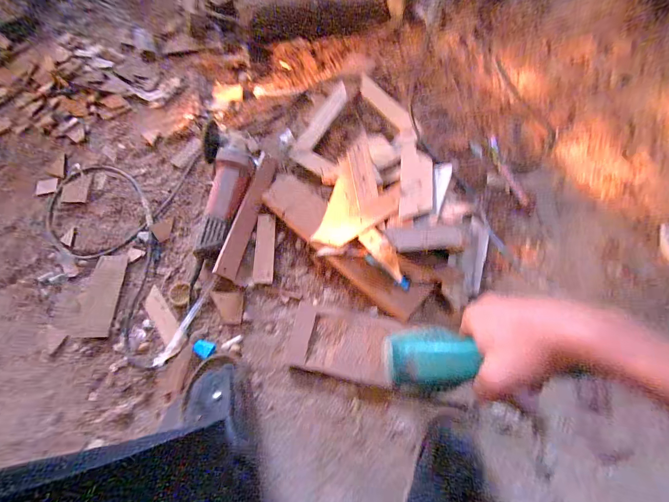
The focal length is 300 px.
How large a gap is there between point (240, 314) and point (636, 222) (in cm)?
77.1

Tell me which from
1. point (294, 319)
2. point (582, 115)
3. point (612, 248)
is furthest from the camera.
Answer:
point (582, 115)

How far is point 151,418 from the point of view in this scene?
0.477 meters

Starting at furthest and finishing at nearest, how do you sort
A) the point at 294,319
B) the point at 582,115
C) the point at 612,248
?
1. the point at 582,115
2. the point at 612,248
3. the point at 294,319

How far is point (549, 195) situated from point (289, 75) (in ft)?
2.141

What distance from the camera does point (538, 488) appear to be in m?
0.435

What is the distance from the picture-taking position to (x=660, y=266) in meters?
0.556

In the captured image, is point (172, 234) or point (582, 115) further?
point (582, 115)

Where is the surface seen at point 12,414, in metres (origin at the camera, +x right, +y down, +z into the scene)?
(-0.506, 0.257, 0.475)

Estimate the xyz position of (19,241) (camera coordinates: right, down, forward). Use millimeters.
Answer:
(-585, -18, 563)

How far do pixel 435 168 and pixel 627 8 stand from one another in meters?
0.746

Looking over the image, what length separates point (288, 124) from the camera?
69.3cm

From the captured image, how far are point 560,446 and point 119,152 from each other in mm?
981

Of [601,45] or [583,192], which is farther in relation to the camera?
[601,45]

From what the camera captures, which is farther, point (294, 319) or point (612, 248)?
point (612, 248)

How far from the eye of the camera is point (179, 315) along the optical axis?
52.6 cm

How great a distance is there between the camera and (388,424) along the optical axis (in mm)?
469

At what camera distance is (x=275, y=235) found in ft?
1.906

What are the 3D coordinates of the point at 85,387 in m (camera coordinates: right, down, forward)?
(-0.411, 0.226, 0.499)

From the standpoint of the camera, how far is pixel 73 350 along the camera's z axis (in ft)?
1.690

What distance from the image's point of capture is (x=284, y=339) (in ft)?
1.703

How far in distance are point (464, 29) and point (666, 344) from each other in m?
0.795

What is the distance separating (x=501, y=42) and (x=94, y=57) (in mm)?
997
